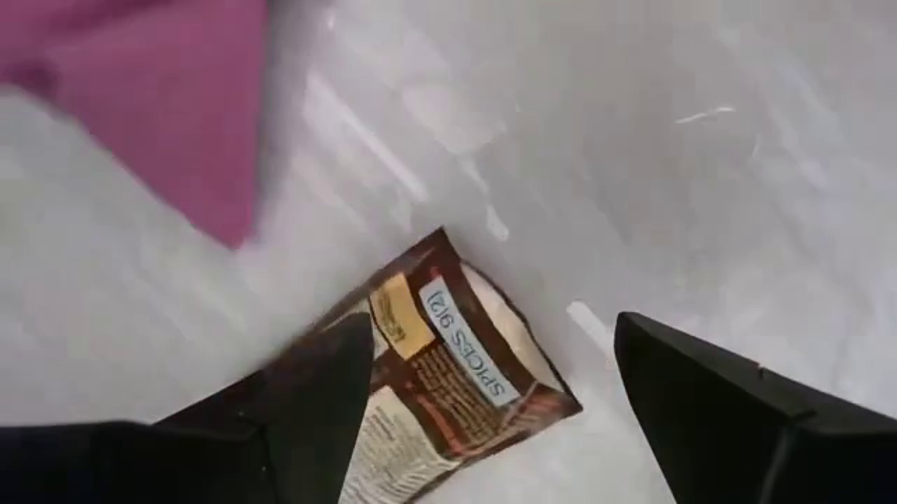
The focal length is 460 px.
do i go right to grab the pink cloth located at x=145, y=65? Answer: no
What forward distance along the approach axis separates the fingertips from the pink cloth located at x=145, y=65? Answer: Moving straight along its axis, the tool tip reaches the level of the pink cloth located at x=145, y=65 after 0.044 meters.
